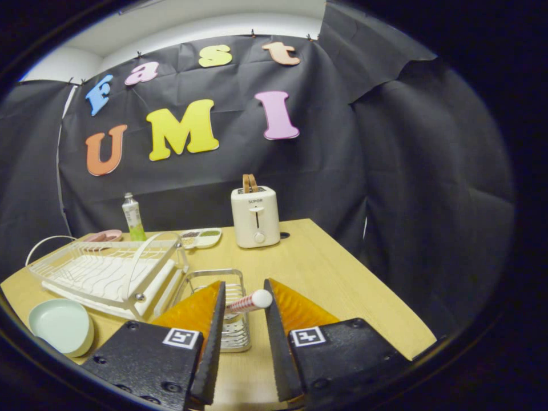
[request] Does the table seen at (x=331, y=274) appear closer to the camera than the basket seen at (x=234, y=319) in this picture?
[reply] no
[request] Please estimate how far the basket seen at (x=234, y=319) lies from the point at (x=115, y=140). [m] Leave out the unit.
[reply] 1.06
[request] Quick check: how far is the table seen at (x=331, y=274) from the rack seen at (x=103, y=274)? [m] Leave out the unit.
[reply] 0.55
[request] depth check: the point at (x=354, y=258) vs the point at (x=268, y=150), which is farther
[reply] point at (x=268, y=150)
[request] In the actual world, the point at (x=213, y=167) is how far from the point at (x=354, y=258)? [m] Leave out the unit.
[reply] 0.67
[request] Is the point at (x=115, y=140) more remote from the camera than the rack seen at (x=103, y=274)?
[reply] yes
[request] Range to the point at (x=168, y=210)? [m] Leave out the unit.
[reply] 0.74
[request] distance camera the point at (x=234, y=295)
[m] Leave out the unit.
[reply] 0.28
